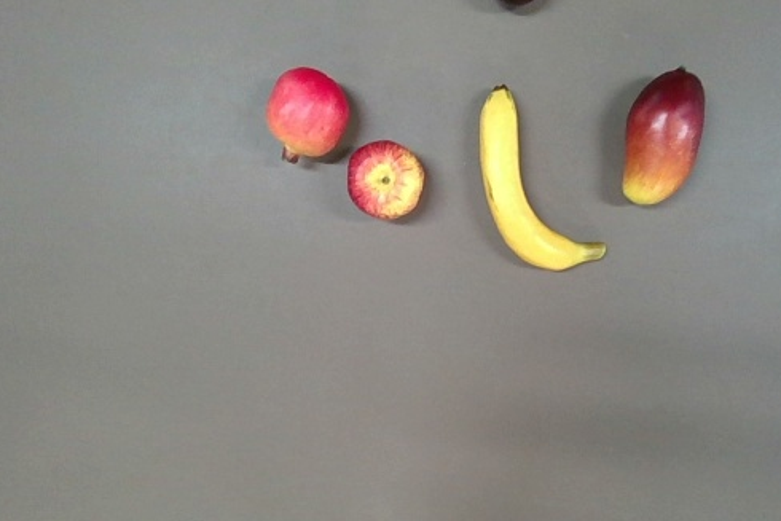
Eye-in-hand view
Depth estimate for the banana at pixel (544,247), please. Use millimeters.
around 594 mm
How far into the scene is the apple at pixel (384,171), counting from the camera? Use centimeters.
around 56.3 cm
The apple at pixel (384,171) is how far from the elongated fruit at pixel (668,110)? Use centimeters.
around 25.7 cm
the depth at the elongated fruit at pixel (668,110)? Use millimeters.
around 543 mm
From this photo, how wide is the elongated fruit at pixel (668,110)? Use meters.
around 0.065 m
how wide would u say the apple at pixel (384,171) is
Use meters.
around 0.070 m
